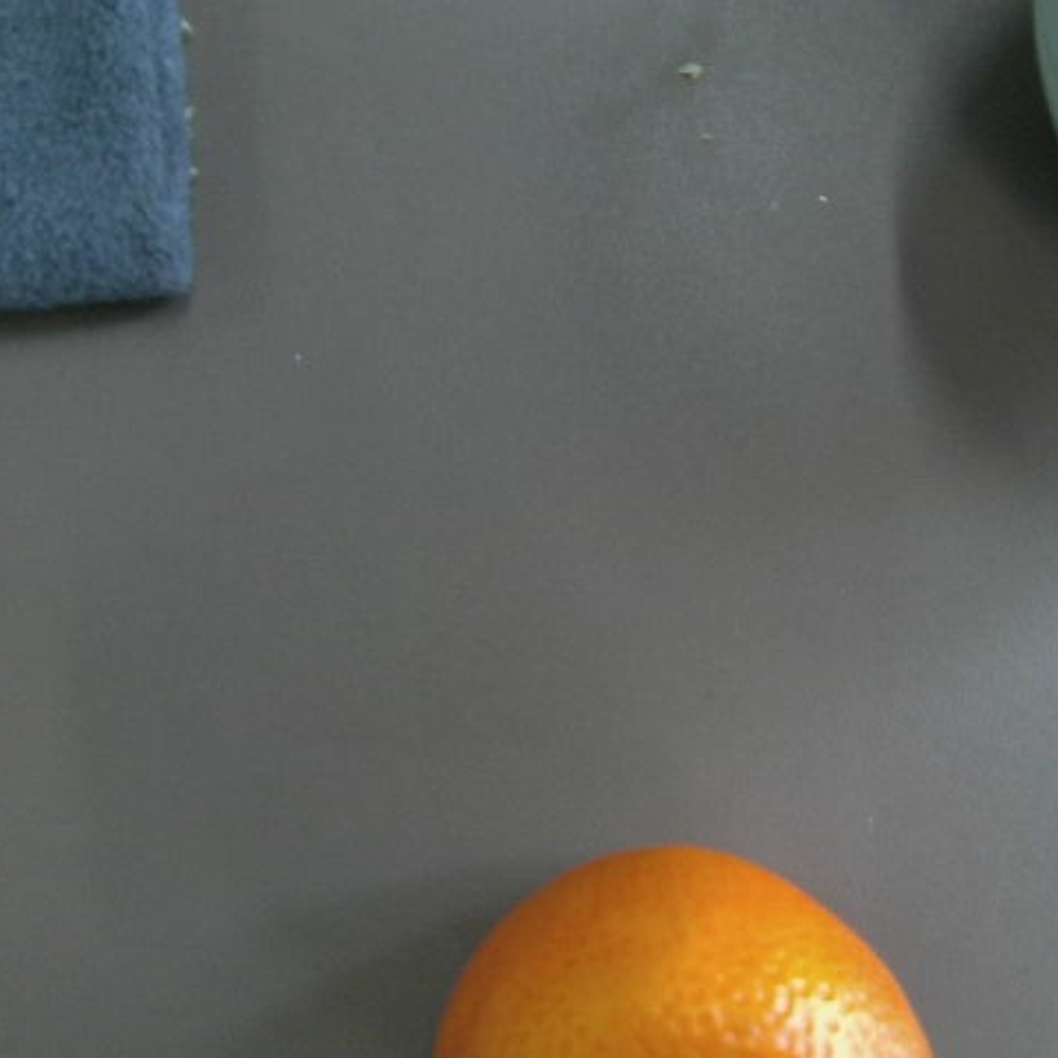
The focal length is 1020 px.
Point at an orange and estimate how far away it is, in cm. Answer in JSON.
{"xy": [675, 948], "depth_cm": 13.2}
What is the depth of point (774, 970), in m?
0.131
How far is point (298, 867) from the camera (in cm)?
17.7
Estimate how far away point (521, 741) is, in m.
0.182
